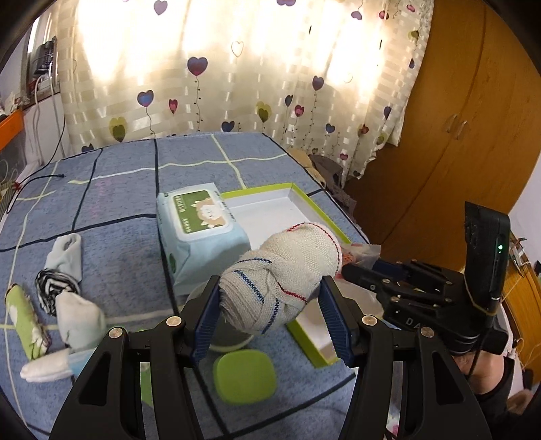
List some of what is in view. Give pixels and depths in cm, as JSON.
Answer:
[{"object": "green-rimmed white tray", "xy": [294, 193], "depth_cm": 39.2}, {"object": "blue checked bedspread", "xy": [112, 190], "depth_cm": 31.2}, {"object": "green lid", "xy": [245, 376], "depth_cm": 13.5}, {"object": "rolled white cloth", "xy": [287, 274], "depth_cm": 10.3}]

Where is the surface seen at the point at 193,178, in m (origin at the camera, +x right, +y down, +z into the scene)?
(-0.148, -0.096, 0.385)

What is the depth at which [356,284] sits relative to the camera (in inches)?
6.78

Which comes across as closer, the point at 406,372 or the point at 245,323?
the point at 406,372

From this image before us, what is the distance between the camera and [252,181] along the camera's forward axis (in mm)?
418

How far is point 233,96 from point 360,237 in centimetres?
53.8

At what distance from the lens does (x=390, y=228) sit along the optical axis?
37.65 inches

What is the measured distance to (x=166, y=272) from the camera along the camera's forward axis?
240 millimetres

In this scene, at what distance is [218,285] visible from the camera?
0.335ft

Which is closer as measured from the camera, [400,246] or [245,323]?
[245,323]

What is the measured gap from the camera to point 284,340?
0.22 meters

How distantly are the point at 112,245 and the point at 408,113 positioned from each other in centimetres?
115.2

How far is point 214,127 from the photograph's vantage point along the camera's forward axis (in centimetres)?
60.8

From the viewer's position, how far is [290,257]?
0.11m

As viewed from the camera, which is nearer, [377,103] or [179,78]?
[179,78]

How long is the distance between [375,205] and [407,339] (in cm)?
108.8

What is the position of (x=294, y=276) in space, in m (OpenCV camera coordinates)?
(0.013, 0.025, 0.104)

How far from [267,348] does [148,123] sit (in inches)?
23.12
